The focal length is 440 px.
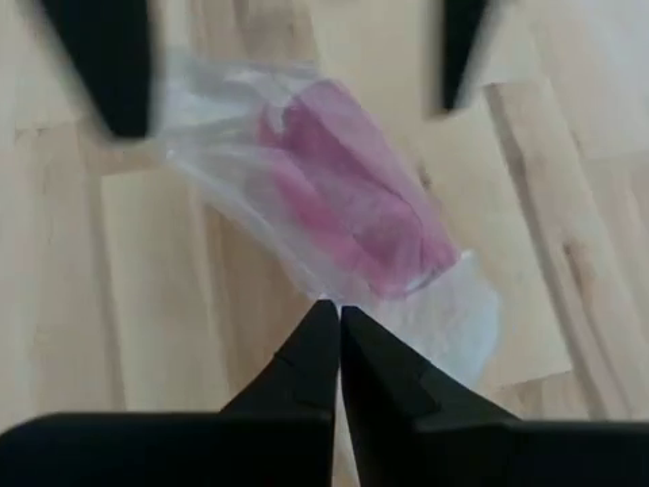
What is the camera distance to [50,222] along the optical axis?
8.60 inches

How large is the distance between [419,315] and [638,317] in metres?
0.118

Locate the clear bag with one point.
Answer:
(268, 176)

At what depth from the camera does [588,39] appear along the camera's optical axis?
10.99 inches

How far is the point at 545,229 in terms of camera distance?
0.809ft

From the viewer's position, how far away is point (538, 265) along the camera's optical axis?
0.791 ft

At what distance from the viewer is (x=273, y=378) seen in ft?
0.218

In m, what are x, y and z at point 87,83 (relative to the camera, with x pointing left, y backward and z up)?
(0.037, -0.066, 0.025)

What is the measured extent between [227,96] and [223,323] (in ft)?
0.414

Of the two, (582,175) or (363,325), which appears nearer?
(363,325)

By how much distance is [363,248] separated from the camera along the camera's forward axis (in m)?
0.229

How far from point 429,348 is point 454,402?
0.552ft

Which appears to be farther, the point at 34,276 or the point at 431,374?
the point at 34,276

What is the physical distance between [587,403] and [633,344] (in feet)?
0.136

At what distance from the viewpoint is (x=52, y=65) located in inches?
9.41

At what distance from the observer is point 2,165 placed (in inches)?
8.77

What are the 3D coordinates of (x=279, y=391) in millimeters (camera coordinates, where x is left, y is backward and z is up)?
(7, -62, -21)

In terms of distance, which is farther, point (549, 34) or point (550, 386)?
point (549, 34)
